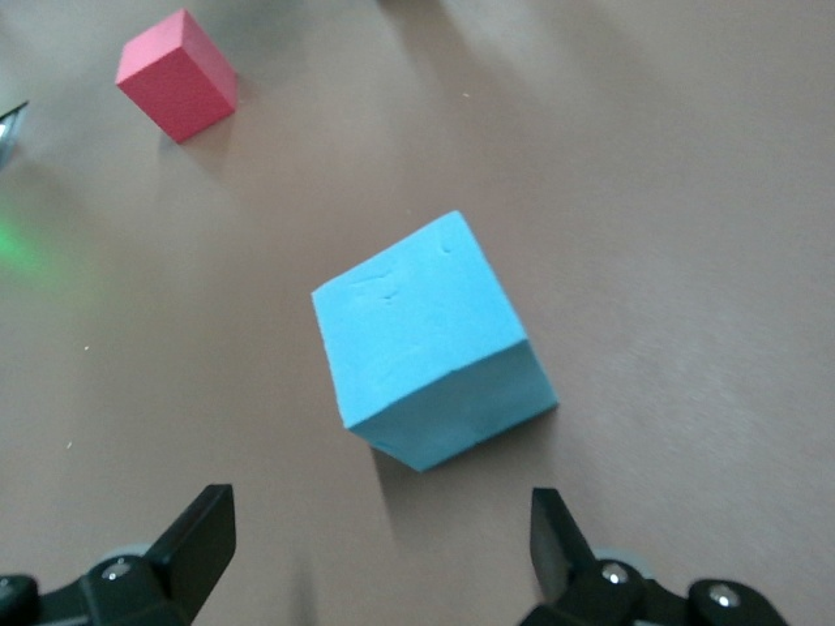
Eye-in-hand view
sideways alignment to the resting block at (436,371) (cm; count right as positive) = 1.6
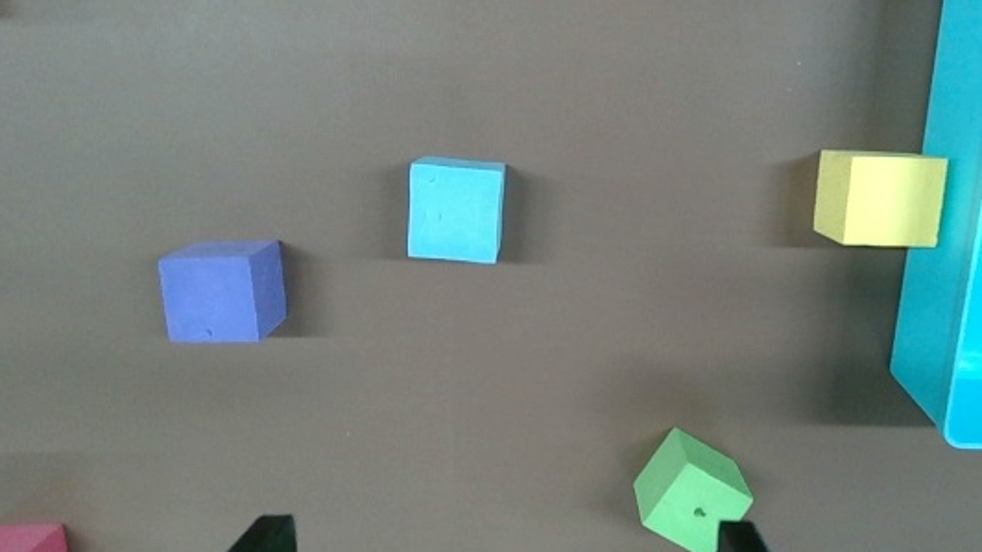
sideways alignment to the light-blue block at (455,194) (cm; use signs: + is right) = -5.5
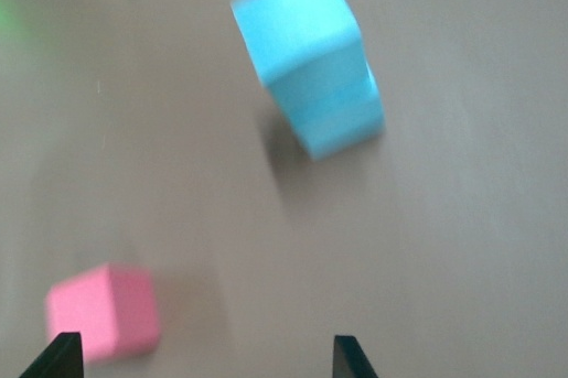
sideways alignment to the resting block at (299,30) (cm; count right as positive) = 4.6
